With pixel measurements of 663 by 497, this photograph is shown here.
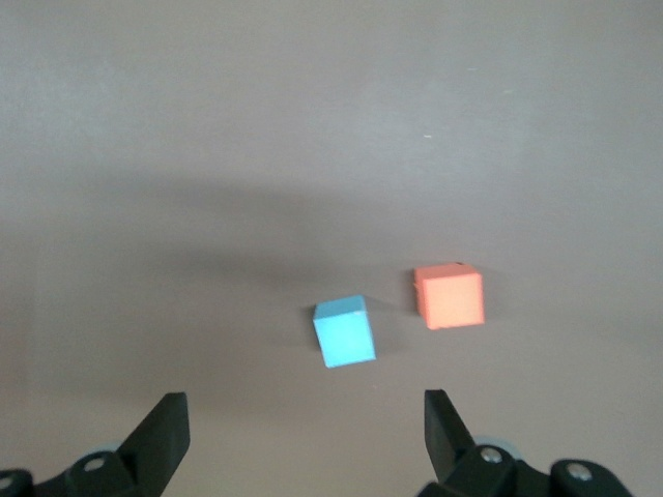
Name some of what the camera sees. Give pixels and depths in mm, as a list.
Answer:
- orange block (449, 297): 445 mm
- loose blue block (343, 331): 461 mm

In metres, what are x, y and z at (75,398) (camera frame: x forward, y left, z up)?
(0.553, 0.361, -0.207)

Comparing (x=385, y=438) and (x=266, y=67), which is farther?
(x=385, y=438)

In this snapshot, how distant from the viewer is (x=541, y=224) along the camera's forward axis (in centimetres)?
48.3

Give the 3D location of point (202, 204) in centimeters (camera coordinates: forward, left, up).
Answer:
(49.1, 16.1, 5.6)

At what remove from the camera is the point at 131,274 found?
1.684 feet

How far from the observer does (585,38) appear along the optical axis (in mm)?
439

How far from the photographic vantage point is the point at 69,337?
0.534 metres

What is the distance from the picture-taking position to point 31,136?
18.92 inches

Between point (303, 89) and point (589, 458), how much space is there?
61.7cm

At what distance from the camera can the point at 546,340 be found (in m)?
0.514

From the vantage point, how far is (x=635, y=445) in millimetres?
541

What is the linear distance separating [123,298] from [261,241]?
200mm

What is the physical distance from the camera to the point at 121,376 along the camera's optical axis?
1.784 feet

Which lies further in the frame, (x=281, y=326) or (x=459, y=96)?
(x=281, y=326)

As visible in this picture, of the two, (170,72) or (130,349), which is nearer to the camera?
(170,72)

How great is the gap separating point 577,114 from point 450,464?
472 millimetres

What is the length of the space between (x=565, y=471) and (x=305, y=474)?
55.2 centimetres
